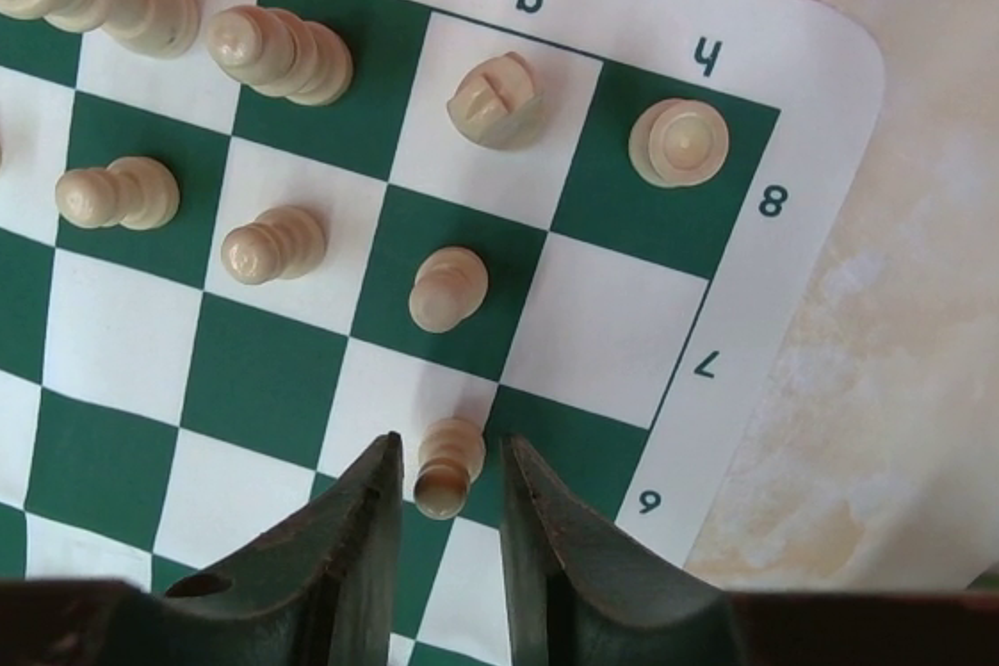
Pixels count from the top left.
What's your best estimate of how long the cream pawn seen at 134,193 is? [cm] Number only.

2.6

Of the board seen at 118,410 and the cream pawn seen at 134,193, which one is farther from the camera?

board

